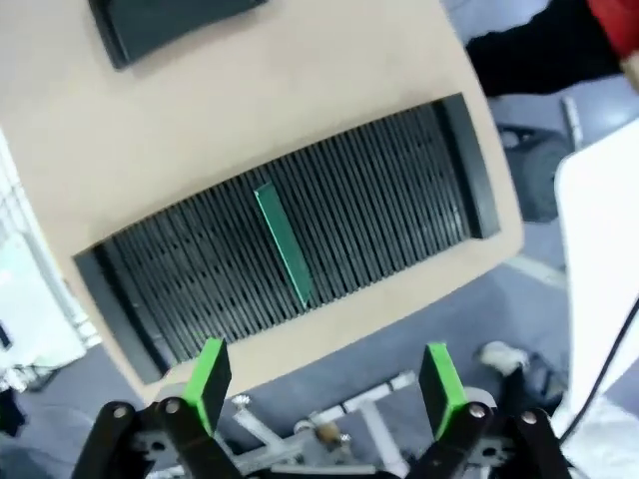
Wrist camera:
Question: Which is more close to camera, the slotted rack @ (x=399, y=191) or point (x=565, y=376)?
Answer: The slotted rack @ (x=399, y=191).

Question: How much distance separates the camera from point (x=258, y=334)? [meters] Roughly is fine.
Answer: 0.43 meters.

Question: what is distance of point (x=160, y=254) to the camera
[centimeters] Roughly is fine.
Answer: 37 centimeters.

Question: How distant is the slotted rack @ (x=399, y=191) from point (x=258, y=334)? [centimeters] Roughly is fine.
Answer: 24 centimeters.

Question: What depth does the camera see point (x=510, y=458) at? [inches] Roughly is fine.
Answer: 3 inches.

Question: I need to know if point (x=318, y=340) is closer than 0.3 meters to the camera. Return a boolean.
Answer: False

